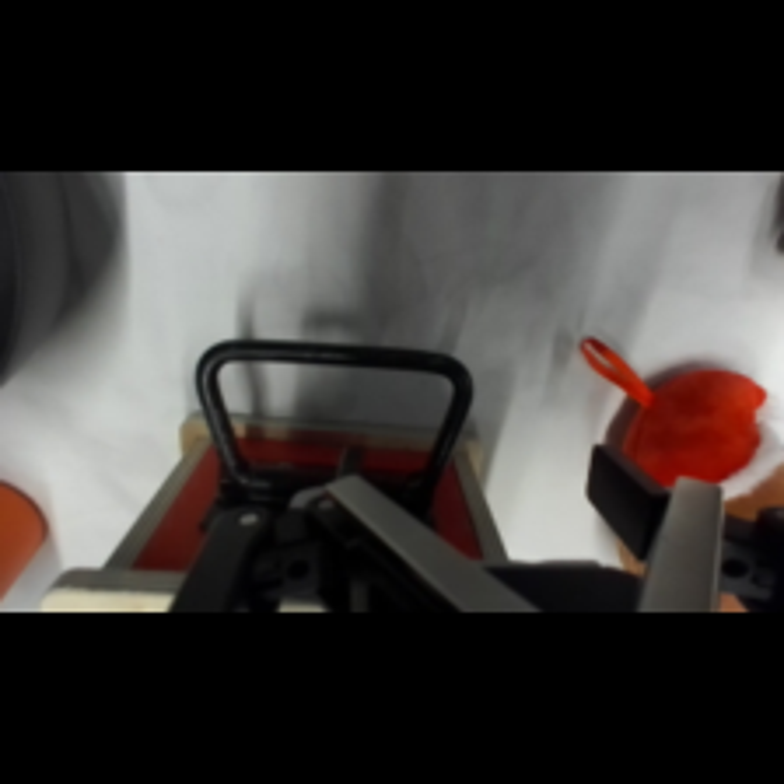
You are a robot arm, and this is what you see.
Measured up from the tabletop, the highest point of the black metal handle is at 5.6cm.
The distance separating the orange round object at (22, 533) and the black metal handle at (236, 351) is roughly 18.1cm.
